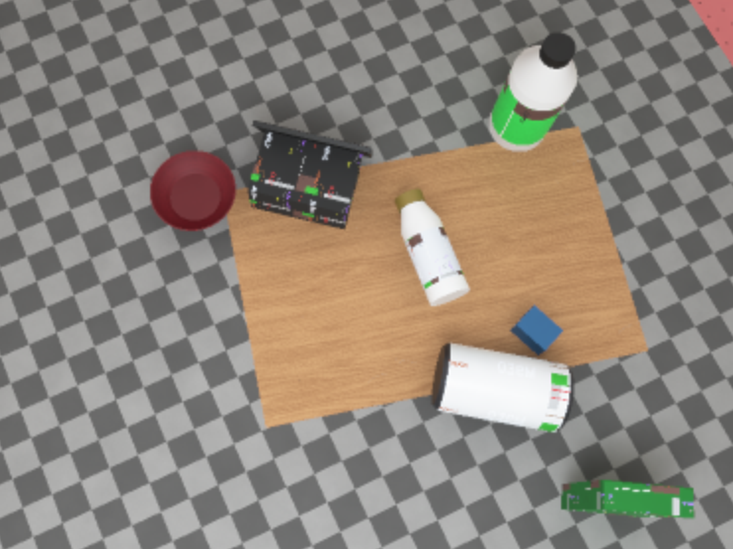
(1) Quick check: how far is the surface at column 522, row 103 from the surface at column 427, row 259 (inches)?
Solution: 7.0
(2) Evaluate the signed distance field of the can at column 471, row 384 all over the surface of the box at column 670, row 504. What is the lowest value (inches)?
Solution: 1.9
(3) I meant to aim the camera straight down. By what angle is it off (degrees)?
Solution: 17
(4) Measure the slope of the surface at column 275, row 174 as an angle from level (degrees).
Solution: 0
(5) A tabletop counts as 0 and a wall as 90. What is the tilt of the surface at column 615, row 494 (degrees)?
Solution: 1
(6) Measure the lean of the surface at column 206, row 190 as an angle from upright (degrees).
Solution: 89
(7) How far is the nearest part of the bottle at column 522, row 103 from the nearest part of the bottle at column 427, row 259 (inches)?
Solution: 4.3
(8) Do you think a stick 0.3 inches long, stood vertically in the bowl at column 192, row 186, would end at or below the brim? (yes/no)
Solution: yes
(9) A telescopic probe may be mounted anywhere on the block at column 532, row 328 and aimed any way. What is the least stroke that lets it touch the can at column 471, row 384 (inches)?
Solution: 0.5
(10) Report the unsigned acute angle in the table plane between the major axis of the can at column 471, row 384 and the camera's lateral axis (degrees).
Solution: 10
